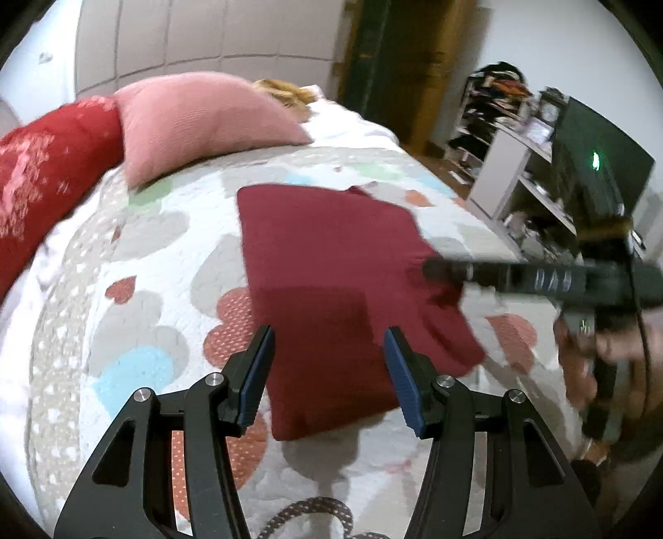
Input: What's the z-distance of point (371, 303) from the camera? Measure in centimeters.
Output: 21.2
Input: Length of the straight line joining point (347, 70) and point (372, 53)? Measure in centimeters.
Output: 52.7
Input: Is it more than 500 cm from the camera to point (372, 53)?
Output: No
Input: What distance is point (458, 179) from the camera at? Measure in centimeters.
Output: 194.6
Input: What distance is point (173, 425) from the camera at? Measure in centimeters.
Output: 6.2
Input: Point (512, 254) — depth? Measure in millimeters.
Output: 385
